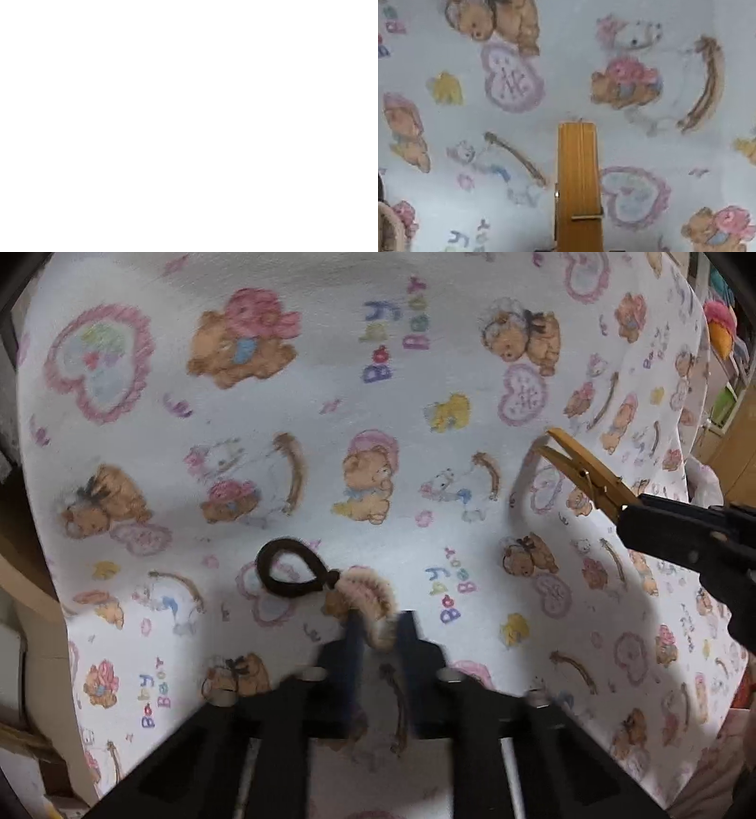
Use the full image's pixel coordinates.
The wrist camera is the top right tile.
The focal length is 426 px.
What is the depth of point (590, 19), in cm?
12.4
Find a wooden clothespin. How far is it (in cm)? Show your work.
Position in the image: (579, 219)
Edges: (555, 222), (602, 220)
Size in the image = sqrt((602 - 555)^2 + (222 - 220)^2) = 47 px
Actual size: about 1.4 cm
Distance = focal length * actual size / size in the image = 426 * 1.4 / 47 = 12.7 cm
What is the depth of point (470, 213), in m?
0.208
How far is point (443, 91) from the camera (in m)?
0.167
